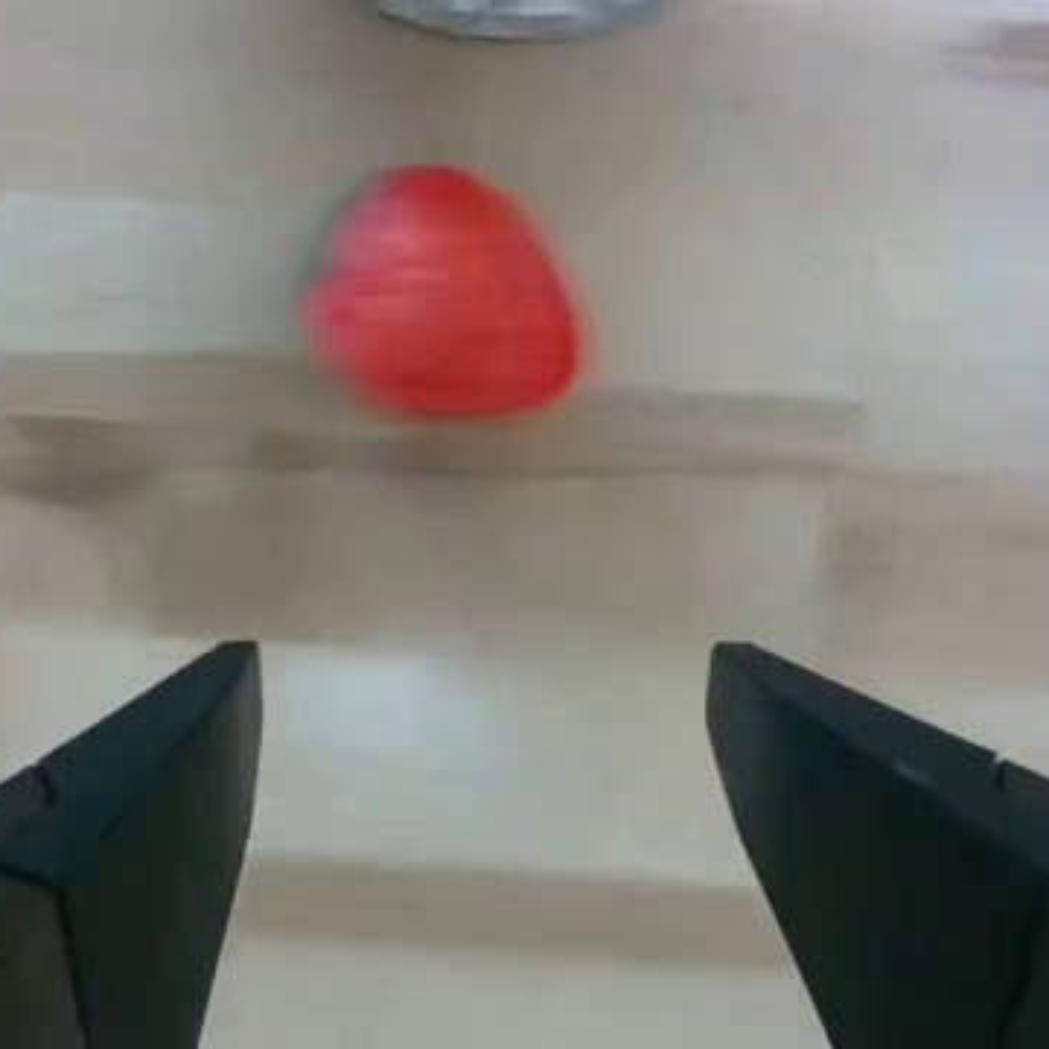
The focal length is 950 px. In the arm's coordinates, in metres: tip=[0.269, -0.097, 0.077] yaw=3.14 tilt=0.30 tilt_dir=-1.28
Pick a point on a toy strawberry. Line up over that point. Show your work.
Toy strawberry: at (441, 295)
Spot straight below the gripper: (510, 582)
Offset right in the picture ≈ -0.011 m
Offset up in the picture ≈ 0.051 m
Picture right, in the arm's axes = (cos(yaw), sin(yaw)) = (cos(3.14), sin(3.14)) = (-1.000, 0.002)
Picture up, in the arm's axes = (-sin(yaw), cos(yaw)) = (-0.002, -1.000)
Move = offset right * picture right + offset up * picture up = -0.011 * (-1.000, 0.002) + 0.051 * (-0.002, -1.000) = (0.011, -0.051) m
New position = tip + move = (0.269, -0.097) + (0.011, -0.051) = (0.280, -0.148) m
Distance to move = sqrt(0.011^2 + (-0.051)^2) = 0.052 m
Already lined up (within 0.02 m)? 0.052 >= 0.02, so no
